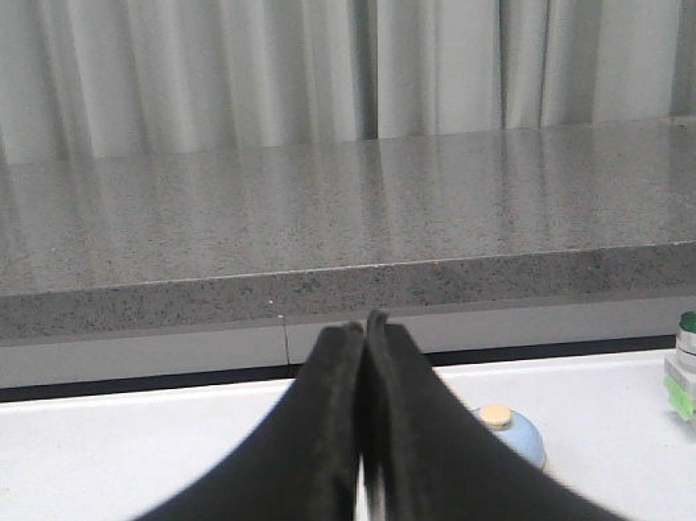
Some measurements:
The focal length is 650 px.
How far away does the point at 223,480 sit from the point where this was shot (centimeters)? 7.2 cm from the camera.
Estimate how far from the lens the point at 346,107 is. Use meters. Looks like 1.094 m.
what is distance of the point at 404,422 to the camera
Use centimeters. Its depth is about 8.5 cm.
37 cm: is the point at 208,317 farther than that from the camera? Yes.
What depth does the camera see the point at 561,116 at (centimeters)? Roughly 110.9 cm.
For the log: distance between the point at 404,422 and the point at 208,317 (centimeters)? Close to 46.5 cm.
